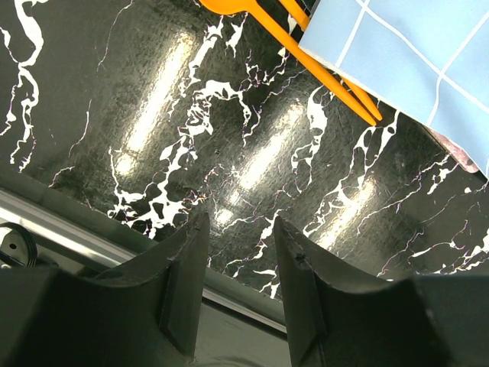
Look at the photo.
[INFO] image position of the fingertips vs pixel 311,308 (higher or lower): Higher
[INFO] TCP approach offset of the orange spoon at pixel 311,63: 13cm
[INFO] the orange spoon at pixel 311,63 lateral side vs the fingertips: Right
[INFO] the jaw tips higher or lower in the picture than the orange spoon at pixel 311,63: Lower
